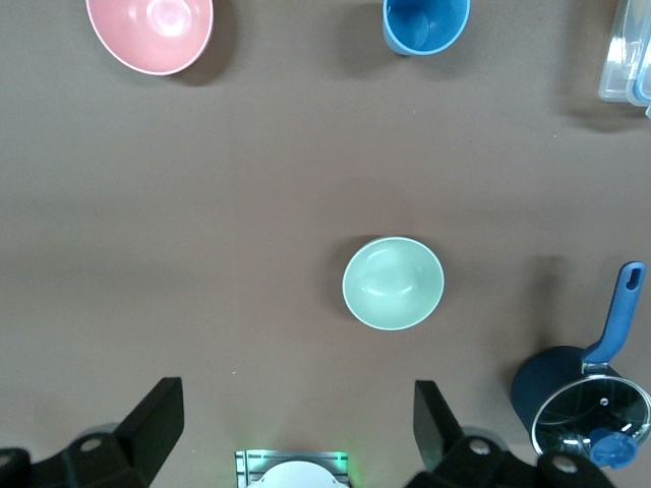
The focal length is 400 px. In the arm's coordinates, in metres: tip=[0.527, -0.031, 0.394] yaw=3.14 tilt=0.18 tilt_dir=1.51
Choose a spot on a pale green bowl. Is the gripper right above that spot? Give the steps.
Pale green bowl: pixel (394, 279)
Going straight down, the gripper lands at: (320, 205)
Gap right in the image ≈ 0.105 m
Gap up in the image ≈ -0.106 m
Image right, in the arm's axes = (cos(yaw), sin(yaw)) = (cos(3.14), sin(3.14)) = (-1.000, 0.002)
Image up, in the arm's axes = (-sin(yaw), cos(yaw)) = (-0.002, -1.000)
Move = gap right × image right + gap up × image up = 0.105 × (-1.000, 0.002) + (-0.106) × (-0.002, -1.000) = (-0.105, 0.106) m
Goal = tip + move = (0.527, -0.031) + (-0.105, 0.106) = (0.422, 0.075) m
Distance to move = √((-0.105)² + 0.106²) = 0.149 m
Lined up (within 0.02 m)? 0.149 ≥ 0.02, so no
